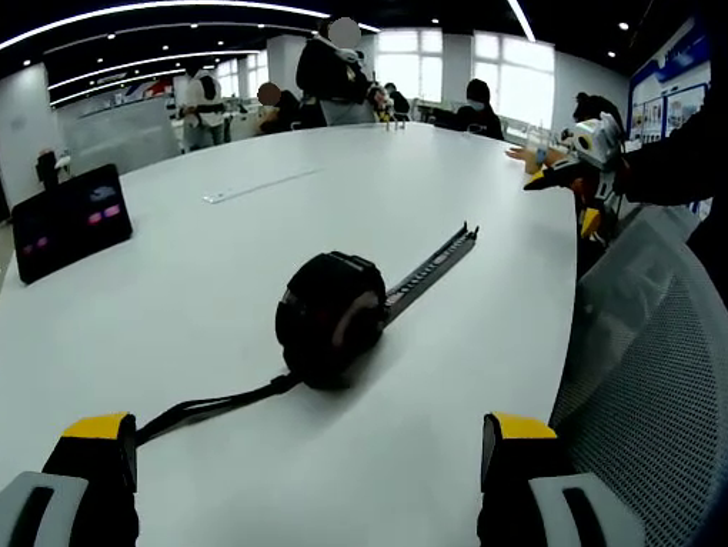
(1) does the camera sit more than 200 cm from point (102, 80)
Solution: yes
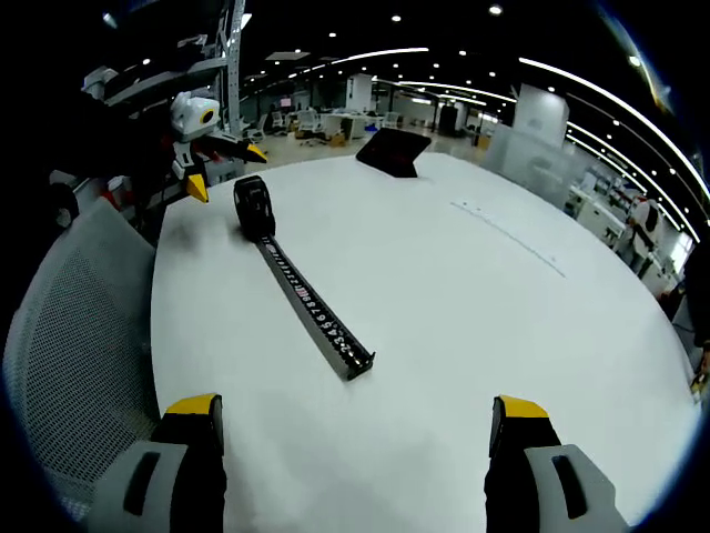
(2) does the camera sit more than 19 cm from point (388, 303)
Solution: yes
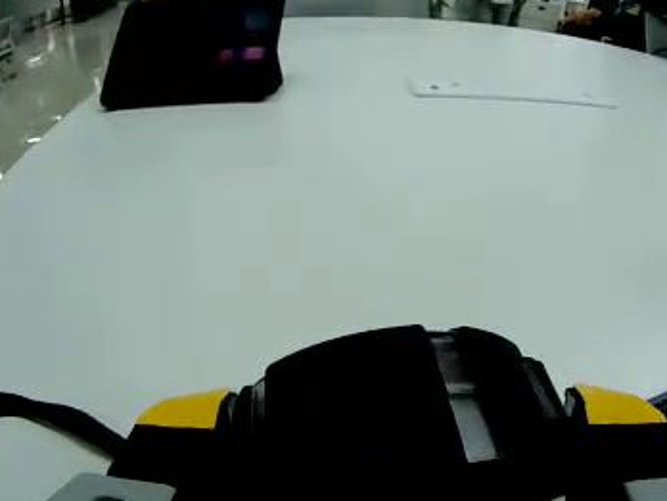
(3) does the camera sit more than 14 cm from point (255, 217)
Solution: yes
